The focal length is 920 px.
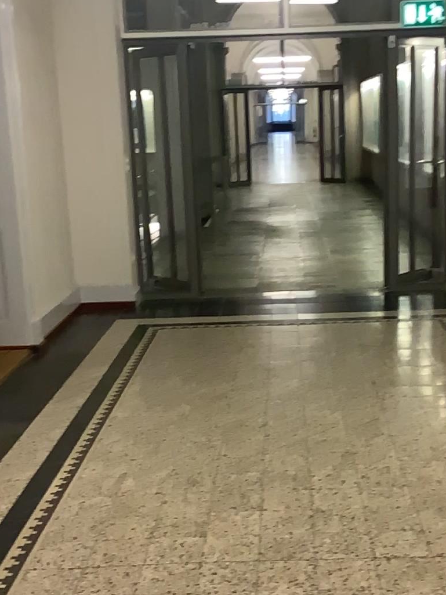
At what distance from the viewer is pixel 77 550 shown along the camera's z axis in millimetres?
3326

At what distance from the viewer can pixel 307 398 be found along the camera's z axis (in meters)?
4.89

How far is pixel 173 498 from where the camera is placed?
3.74 meters

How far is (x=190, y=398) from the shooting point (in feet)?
16.4

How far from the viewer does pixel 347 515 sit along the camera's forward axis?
137 inches
